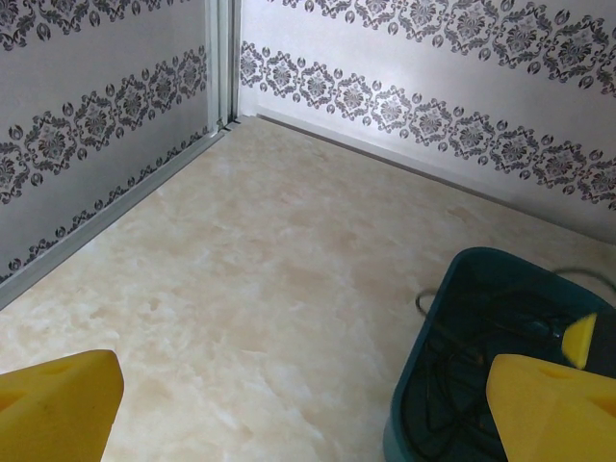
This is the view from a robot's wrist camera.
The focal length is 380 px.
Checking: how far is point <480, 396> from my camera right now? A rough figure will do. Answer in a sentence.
The depth is 329 mm.

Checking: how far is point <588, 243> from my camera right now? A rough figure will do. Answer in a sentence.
The depth is 507 mm.

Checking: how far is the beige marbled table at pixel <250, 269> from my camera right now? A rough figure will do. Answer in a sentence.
The depth is 400 mm.

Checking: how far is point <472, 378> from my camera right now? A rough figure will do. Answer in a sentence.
The depth is 341 mm.

